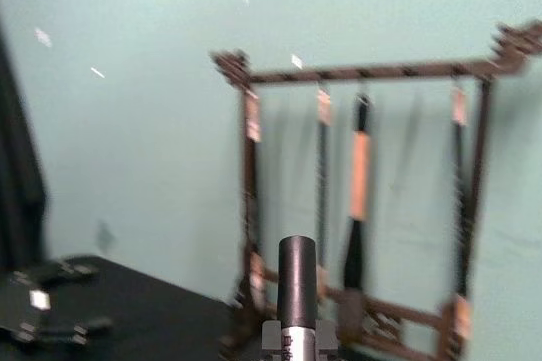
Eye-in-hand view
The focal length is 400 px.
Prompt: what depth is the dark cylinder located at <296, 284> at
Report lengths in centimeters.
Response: The camera is 16.3cm from the dark cylinder located at <296, 284>.

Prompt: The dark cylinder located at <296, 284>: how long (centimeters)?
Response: Roughly 3.9cm.

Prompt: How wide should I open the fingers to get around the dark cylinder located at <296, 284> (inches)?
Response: 0.6in wide.

